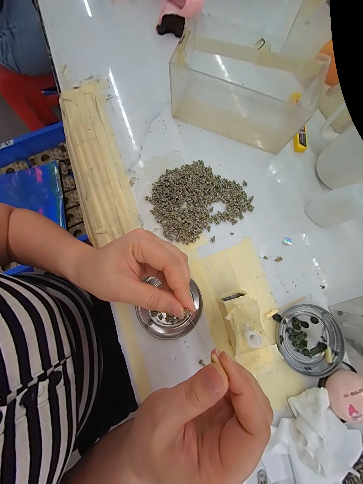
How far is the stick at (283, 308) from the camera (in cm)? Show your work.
Opposite edges: (265, 317), (304, 296)
Real size ≈ 5.5 cm
Apparent size = √((304 - 265)² + (317 - 296)²) = 44 px
Focal length ≈ 170 px
Distance from the camera = focal length · real size / apparent size = 170 · 5.5 / 44 = 21.2 cm
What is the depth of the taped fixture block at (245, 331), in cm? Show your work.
Opposite edges: (230, 293), (263, 367)
Real size ≈ 9.1 cm
Apparent size = √((263 - 230)² + (367 - 293)²) = 81 px
Distance from the camera = focal length · real size / apparent size = 170 · 9.1 / 81 = 19.1 cm
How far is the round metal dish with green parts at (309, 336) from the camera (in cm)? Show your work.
Opposite edges: (310, 303), (310, 377)
Real size ≈ 9.0 cm
Apparent size = 377 - 303 = 74 px
Distance from the camera = focal length · real size / apparent size = 170 · 9.0 / 74 = 20.7 cm
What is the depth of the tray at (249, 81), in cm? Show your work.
Opposite edges: (168, 64), (316, 110)
Real size ≈ 21.7 cm
Apparent size = √((316 - 168)² + (110 - 64)²) = 155 px
Distance from the camera = focal length · real size / apparent size = 170 · 21.7 / 155 = 23.8 cm
